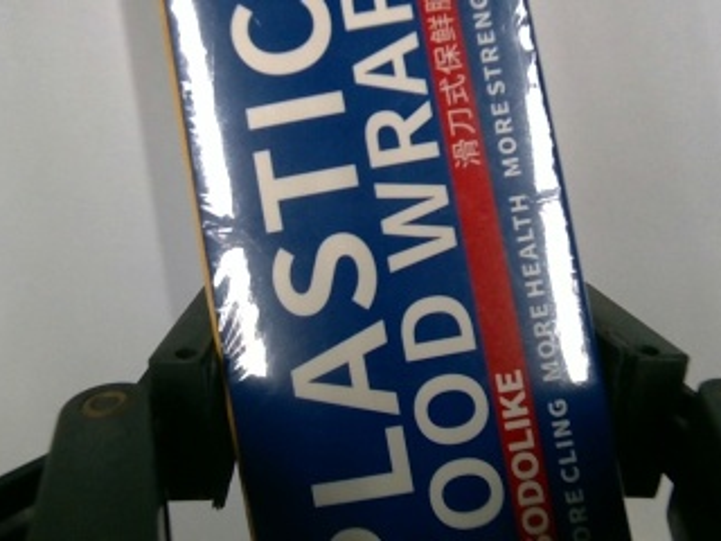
distance camera the box @ x=379, y=271
Measure in centimetres. Just the number.

6.7

Say how far the spot at x=251, y=341 is from the box @ x=379, y=271. Measure in centimetres. Just the number.

2.0

Can you tell how far the spot at x=393, y=136 is from the camera, in centimetres? Just the number.

6.7

What distance separates the spot at x=203, y=204 from the camera, in centimetres? Just the number.

6.8

Please tell me the depth of the spot at x=521, y=287 as seen from the camera. Measure in centimetres. Just the number.

6.7

Please determine how far apart the spot at x=422, y=458 and the spot at x=393, y=136 are. Measure in centimetres. Just the number.

4.4

Please report the distance between the lens and the spot at x=463, y=95. Measure in centimetres. Just the number.

6.7

How long would a straight line from the spot at x=463, y=95 to the spot at x=521, y=287 be, in centimetres? Just the number.

2.7

